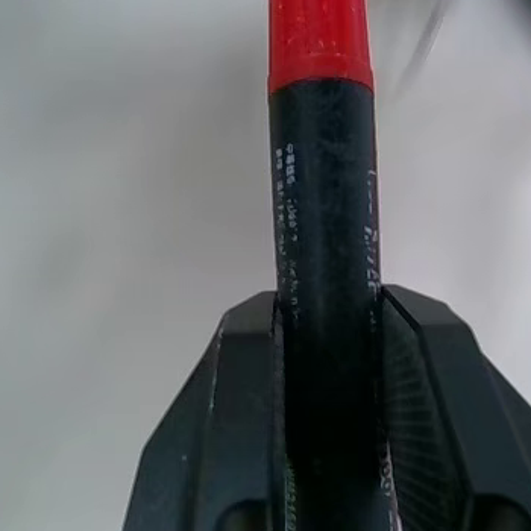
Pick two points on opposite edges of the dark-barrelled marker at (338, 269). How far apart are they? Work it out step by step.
Real span ≈ 1.5 cm
Endpoints: (277, 273), (379, 268)
Span in pixels = √((379 − 277)² + (273 − 268)²) = 102 px
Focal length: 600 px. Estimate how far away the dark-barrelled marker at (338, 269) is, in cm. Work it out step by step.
Depth = focal length × real span / span in pixels = 600 × 1.5 / 102 = 8.8 cm
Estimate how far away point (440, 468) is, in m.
0.063
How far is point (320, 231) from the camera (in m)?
0.089
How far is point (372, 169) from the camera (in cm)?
9.5
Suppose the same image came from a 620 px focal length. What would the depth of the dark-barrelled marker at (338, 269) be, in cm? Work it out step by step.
Depth = focal length × real span / span in pixels = 620 × 1.5 / 102 = 9.1 cm
